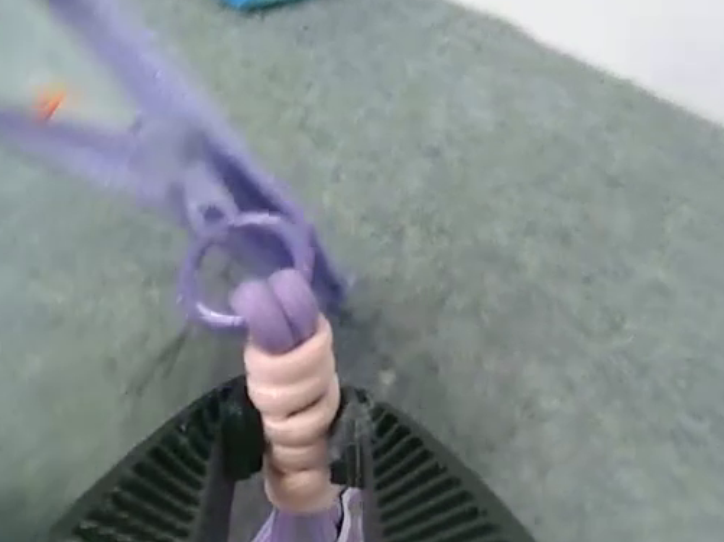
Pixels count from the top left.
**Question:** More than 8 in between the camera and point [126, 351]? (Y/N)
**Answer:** Y

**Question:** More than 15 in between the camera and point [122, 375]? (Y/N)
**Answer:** N

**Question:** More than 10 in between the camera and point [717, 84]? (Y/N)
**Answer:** Y

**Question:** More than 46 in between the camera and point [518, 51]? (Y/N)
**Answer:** N

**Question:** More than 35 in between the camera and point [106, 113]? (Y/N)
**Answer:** N

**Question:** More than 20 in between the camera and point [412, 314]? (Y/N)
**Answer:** N

